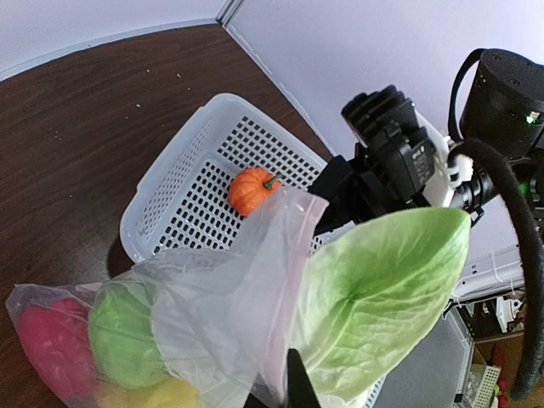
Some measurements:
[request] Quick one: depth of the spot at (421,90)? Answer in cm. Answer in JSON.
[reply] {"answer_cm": 50.1}
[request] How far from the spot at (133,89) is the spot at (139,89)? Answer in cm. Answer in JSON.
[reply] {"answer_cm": 1.2}
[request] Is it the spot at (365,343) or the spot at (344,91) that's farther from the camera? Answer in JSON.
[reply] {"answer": "spot at (344,91)"}
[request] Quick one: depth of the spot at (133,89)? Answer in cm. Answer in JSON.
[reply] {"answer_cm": 39.6}
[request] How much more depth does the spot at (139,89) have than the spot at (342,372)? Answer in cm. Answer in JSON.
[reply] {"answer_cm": 30.4}
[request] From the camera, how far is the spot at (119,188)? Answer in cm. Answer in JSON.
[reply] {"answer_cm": 33.7}
